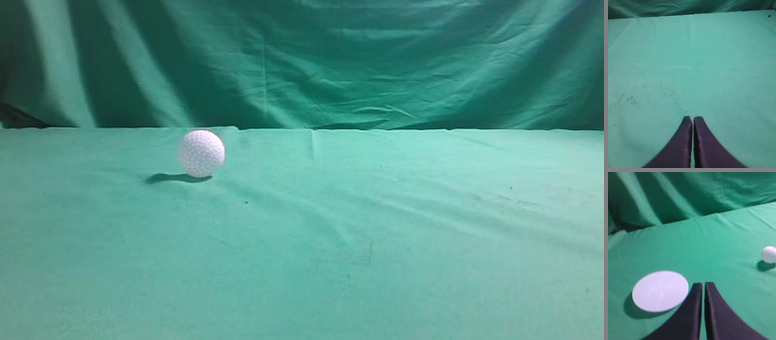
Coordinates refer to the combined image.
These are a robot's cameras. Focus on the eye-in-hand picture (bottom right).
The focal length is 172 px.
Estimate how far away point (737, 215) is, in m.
0.695
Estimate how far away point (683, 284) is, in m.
0.387
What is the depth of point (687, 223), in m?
0.698
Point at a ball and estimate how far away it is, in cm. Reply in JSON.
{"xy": [770, 254], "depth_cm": 39.3}
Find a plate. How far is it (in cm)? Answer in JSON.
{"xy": [660, 290], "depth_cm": 37.3}
